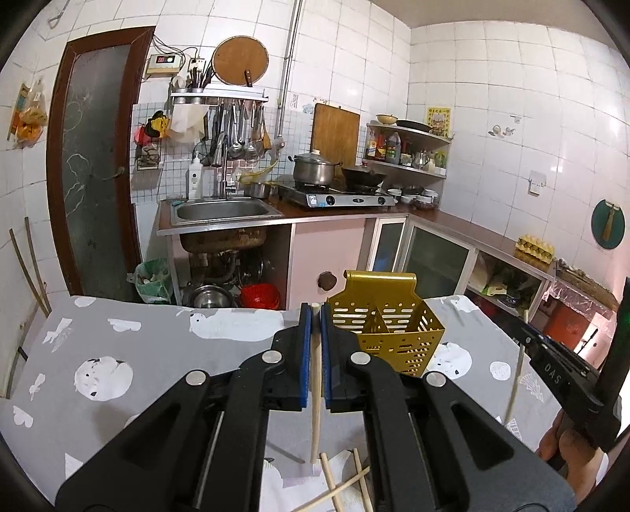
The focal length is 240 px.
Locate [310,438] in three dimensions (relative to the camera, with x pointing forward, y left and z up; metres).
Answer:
(0.237, 0.006, -0.234)

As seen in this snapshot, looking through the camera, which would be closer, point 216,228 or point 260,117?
point 216,228

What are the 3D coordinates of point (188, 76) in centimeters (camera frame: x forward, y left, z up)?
(97.8, 72.3, 99.1)

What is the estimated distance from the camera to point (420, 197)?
5.981 ft

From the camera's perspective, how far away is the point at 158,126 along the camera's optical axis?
89.8cm

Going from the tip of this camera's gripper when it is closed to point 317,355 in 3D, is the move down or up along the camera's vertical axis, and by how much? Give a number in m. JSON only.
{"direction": "down", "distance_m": 0.018}

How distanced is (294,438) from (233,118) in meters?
1.457

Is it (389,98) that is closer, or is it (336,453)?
(336,453)

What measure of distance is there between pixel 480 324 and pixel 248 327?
1.731 feet

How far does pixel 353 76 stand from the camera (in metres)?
1.585

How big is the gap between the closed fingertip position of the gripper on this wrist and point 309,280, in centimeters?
129.7

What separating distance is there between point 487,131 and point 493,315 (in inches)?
55.95

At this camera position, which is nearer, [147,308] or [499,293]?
[147,308]

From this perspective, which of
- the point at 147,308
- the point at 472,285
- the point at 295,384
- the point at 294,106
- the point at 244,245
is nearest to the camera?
the point at 295,384

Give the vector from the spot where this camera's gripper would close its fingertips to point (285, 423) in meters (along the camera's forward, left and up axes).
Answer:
(0.123, 0.038, -0.188)

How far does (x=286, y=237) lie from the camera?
1.195 meters

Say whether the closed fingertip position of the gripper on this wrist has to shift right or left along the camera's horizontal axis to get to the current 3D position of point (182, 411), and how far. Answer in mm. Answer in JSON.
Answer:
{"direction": "left", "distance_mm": 34}

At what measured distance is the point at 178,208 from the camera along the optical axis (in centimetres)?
108.4

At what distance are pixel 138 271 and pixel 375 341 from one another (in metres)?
1.368

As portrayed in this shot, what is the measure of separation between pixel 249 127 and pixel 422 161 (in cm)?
135.2

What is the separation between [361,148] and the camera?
6.229ft

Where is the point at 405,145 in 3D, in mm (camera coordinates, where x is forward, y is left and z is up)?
(1851, -779, 898)

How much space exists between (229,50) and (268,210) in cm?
106.7

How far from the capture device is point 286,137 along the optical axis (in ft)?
4.978

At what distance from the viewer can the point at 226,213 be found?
108.3 cm

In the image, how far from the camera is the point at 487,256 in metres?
1.259

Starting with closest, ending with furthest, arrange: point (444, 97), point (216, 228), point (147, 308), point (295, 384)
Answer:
1. point (295, 384)
2. point (147, 308)
3. point (216, 228)
4. point (444, 97)
